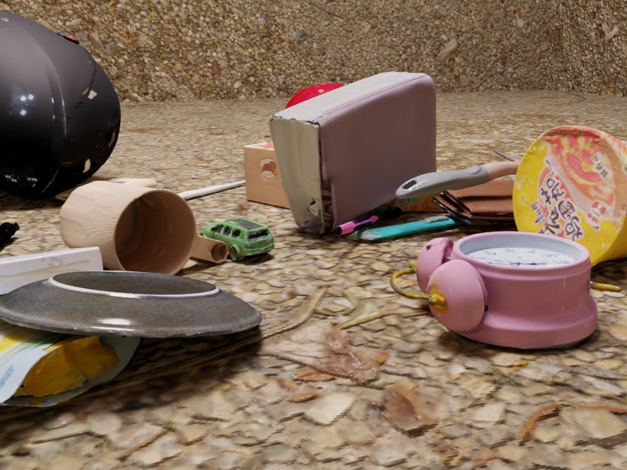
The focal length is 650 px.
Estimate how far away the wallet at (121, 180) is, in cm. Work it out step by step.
Edges: (55, 196), (156, 181)
Real span parallel to the image plane ≈ 14.3 cm
Span in the image = sqrt((156 - 55)^2 + (196 - 181)^2) = 102 px
Depth = focal length * real span / span in the image = 650 * 14.3 / 102 = 91.1 cm
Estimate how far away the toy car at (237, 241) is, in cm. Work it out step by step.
Edges: (200, 233), (274, 247)
Real span parallel to the image plane ≈ 7.7 cm
Span in the image = sqrt((274 - 200)^2 + (247 - 233)^2) = 75 px
Depth = focal length * real span / span in the image = 650 * 7.7 / 75 = 66.7 cm
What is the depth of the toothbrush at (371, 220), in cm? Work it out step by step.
Edges: (333, 231), (399, 208)
Real span parallel to the image plane ≈ 8.0 cm
Span in the image = sqrt((399 - 333)^2 + (231 - 208)^2) = 70 px
Depth = focal length * real span / span in the image = 650 * 8.0 / 70 = 74.3 cm
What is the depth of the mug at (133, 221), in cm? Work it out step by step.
Edges: (59, 229), (224, 242)
Real span parallel to the image plane ≈ 15.8 cm
Span in the image = sqrt((224 - 59)^2 + (242 - 229)^2) = 166 px
Depth = focal length * real span / span in the image = 650 * 15.8 / 166 = 61.9 cm
